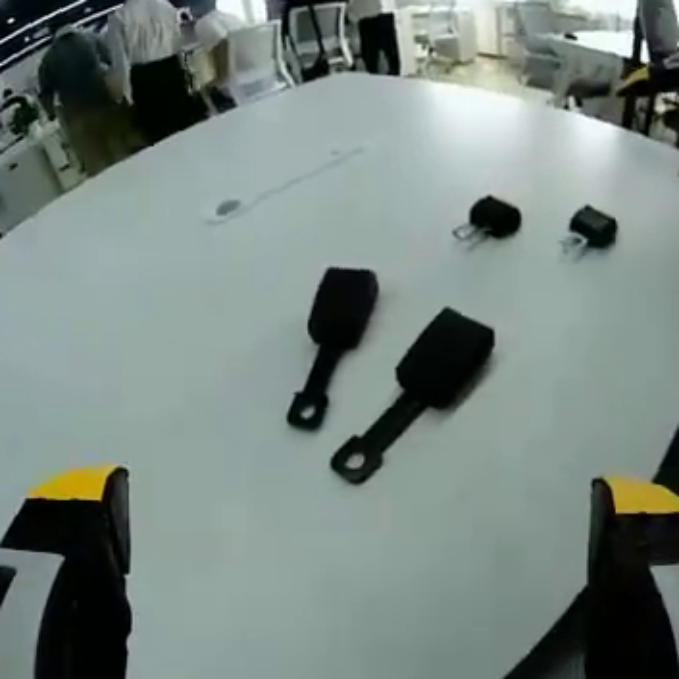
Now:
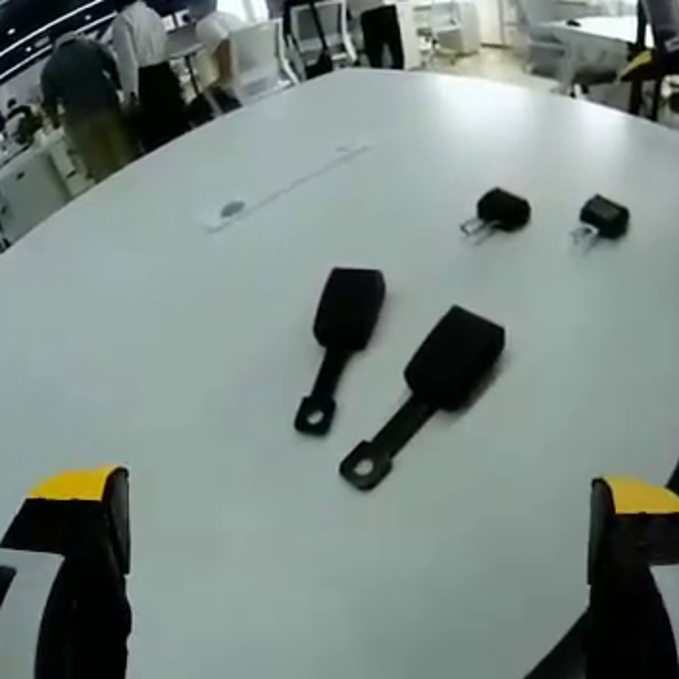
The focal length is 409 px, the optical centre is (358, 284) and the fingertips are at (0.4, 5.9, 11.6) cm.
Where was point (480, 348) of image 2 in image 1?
[470, 349]
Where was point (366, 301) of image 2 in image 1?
[359, 300]
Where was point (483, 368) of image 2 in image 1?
[473, 368]
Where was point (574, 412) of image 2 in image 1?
[561, 412]
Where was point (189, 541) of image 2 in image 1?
[183, 533]
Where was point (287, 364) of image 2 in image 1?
[280, 360]
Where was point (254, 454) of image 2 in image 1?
[247, 450]
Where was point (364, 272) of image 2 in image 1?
[358, 272]
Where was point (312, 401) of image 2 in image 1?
[305, 396]
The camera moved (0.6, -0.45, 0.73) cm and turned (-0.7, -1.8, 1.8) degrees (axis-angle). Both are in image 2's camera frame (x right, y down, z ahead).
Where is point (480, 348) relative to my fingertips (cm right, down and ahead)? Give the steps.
In image 1: (470, 349)
Lens distortion: small
Corrected for the turn = (470, 349) rotated by (0.7, 1.8, -1.8) degrees = (486, 341)
Shift in y = 341 − 348 = -7 px, too small to triangulate
Depth ≈ 27.2 cm
Right of the camera ≈ 8.4 cm
Down from the camera ≈ 4.5 cm
Offset = (right, down, depth) − fingertips = (8.4, 4.5, 27.2) − (0.4, 5.9, 11.6) = (8.0, -1.4, 15.6) cm
Between the fingers? no
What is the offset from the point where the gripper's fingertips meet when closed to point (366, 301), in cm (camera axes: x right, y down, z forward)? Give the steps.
In image 1: (359, 300)
Lens distortion: small
Corrected for the turn = (359, 300) rotated by (0.7, 1.8, -1.8) degrees = (372, 295)
Shift in x = 372 − 366 = 6 px, too small to triangulate
Depth ≈ 33.7 cm
Right of the camera = (x − centre x) × depth ÷ focal length = (366 − 358) × 33.7 ÷ 409 = 0.7 cm
Down from the camera = (y − centre y) × depth ÷ focal length = (301 − 284) × 33.7 ÷ 409 = 1.4 cm
Offset = (right, down, depth) − fingertips = (0.7, 1.4, 33.7) − (0.4, 5.9, 11.6) = (0.3, -4.5, 22.1) cm
Between the fingers? no
